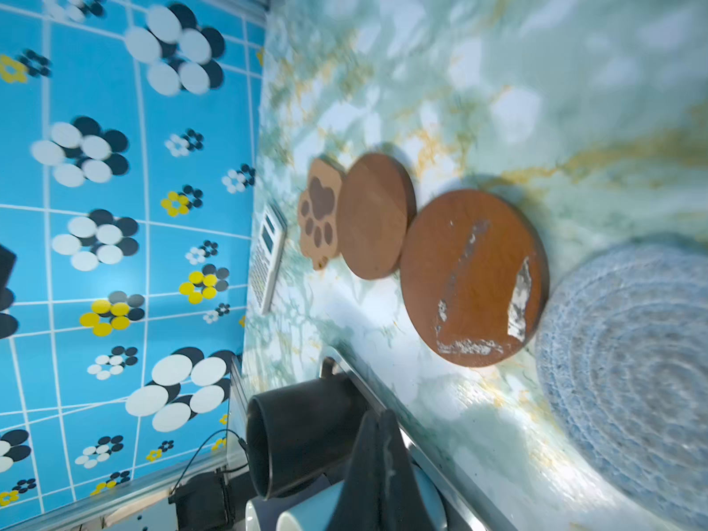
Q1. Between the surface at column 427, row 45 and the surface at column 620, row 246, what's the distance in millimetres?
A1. roughly 189 mm

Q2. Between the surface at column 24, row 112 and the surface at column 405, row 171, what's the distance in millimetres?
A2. roughly 605 mm

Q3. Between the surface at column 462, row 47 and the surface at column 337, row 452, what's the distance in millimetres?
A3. roughly 334 mm

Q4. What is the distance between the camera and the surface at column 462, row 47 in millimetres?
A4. Approximately 195 mm.

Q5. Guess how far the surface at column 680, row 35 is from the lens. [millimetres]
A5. Its depth is about 109 mm.

